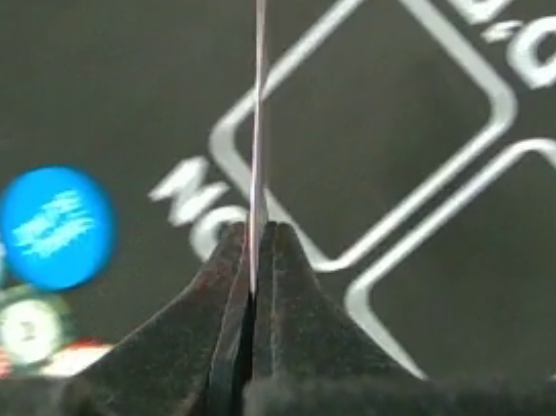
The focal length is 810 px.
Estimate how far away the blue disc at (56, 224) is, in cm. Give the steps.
Physical size: about 5.0 cm
Endpoints: (37, 169), (76, 283)
Size in pixels = sqrt((76 - 37)^2 + (283 - 169)^2) = 120 px
Distance from the camera = focal length * physical size / size in pixels = 810 * 5.0 / 120 = 33.8 cm
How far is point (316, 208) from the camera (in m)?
0.299
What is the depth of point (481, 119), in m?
0.279
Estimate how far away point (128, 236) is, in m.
0.325
